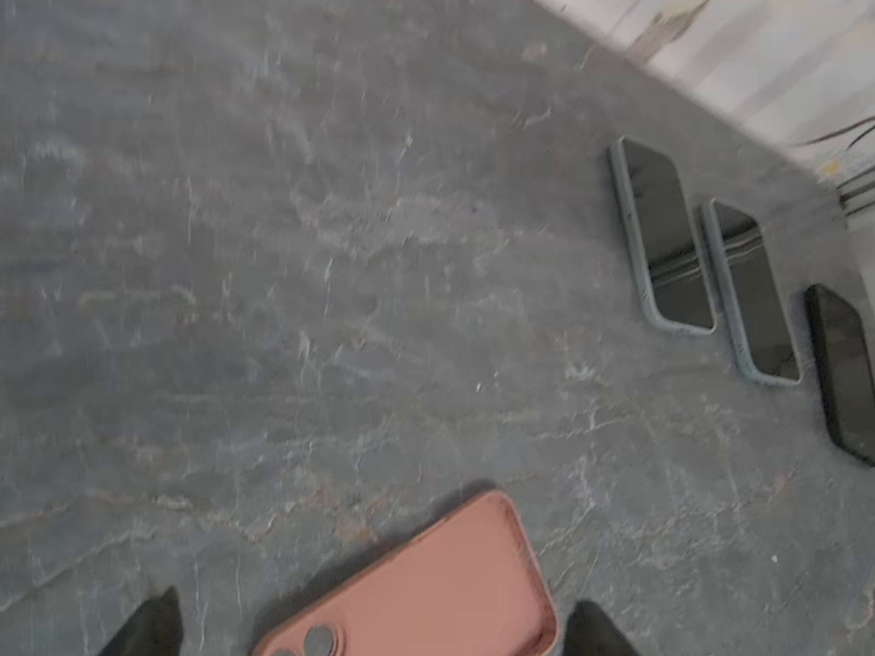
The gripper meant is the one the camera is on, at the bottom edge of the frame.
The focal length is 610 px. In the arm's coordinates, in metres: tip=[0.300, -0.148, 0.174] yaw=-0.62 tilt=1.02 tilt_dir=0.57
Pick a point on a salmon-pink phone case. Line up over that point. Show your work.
Salmon-pink phone case: at (415, 647)
Going straight down, the gripper lands at: (132, 611)
Offset right in the image ≈ 0.122 m
Offset up in the image ≈ -0.015 m
Image right, in the arm's axes = (cos(yaw), sin(yaw)) = (cos(-0.62), sin(-0.62)) = (0.814, -0.581)
Image up, in the arm's axes = (-sin(yaw), cos(yaw)) = (0.581, 0.814)
Move = offset right × image right + offset up × image up = 0.122 × (0.814, -0.581) + (-0.015) × (0.581, 0.814) = (0.091, -0.083) m
Goal = tip + move = (0.300, -0.148) + (0.091, -0.083) = (0.391, -0.231) m
Distance to move = √(0.091² + (-0.083)²) = 0.123 m
Lined up already (within 0.02 m)? 0.123 ≥ 0.02, so no
